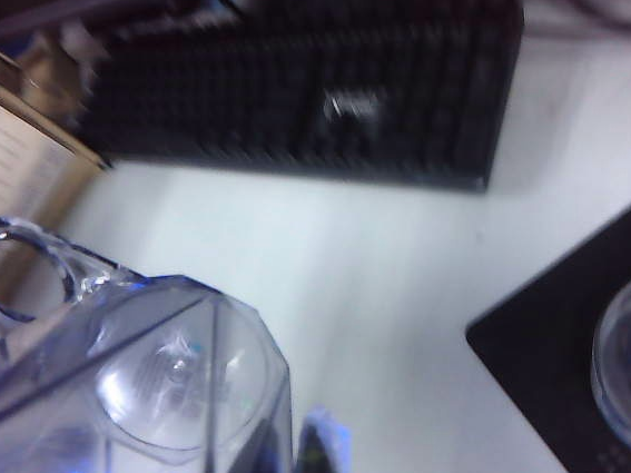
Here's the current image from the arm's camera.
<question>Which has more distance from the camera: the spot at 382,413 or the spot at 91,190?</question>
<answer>The spot at 91,190.</answer>
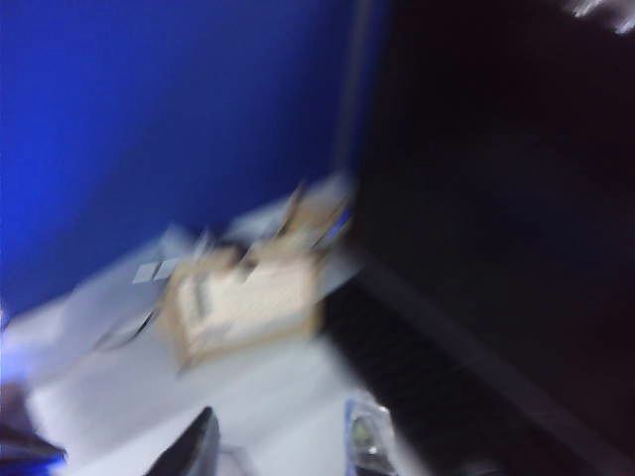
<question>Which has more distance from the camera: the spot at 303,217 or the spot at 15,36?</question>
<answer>The spot at 303,217.</answer>
